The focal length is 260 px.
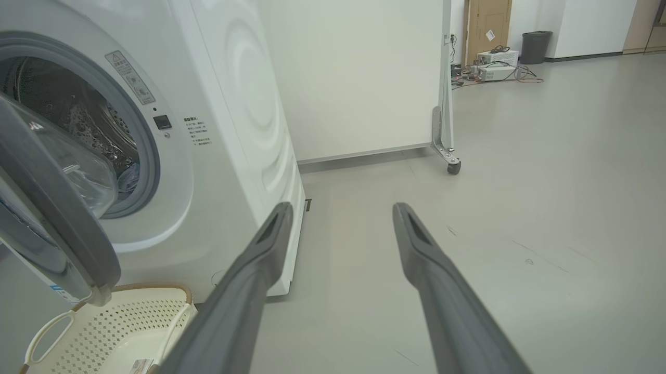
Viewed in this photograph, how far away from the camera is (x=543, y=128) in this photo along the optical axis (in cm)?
128.5

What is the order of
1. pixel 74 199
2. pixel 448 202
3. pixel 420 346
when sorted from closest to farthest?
pixel 74 199 < pixel 420 346 < pixel 448 202

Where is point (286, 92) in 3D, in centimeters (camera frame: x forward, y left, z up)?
(101.1, 18.0, 45.8)

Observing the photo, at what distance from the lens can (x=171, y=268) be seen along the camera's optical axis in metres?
0.595

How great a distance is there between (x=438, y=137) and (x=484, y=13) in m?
2.409

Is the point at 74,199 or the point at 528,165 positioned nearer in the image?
the point at 74,199

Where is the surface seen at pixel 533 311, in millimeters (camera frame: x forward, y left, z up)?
(538, -437, -227)

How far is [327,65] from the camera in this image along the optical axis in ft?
3.157

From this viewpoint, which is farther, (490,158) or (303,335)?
(490,158)

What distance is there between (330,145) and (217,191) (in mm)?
741

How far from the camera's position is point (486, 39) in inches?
105.27

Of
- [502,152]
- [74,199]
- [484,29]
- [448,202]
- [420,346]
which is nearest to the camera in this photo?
[74,199]

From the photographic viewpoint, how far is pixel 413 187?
1.029 metres

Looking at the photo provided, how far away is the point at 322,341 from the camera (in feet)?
1.862

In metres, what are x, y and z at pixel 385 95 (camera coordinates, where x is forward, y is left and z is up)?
(1.035, -0.217, 0.457)

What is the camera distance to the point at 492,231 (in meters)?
0.753

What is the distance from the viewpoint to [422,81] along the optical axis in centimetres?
100.9

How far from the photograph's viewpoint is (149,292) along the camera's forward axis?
0.601 m

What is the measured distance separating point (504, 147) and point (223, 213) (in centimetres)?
126.5

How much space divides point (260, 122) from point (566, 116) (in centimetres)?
168.0

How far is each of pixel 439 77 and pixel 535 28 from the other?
2.855m

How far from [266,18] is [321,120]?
1.304ft
